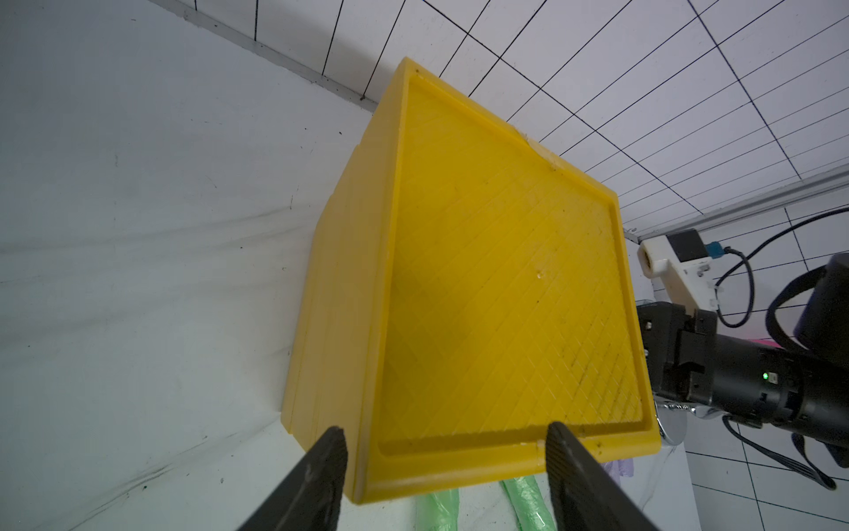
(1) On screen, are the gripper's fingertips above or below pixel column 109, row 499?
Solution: above
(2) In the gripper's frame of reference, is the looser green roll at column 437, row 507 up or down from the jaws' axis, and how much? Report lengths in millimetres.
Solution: down by 243 millimetres
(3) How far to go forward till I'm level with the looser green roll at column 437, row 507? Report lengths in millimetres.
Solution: 99 millimetres
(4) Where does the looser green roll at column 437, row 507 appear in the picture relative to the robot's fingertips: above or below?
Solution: below
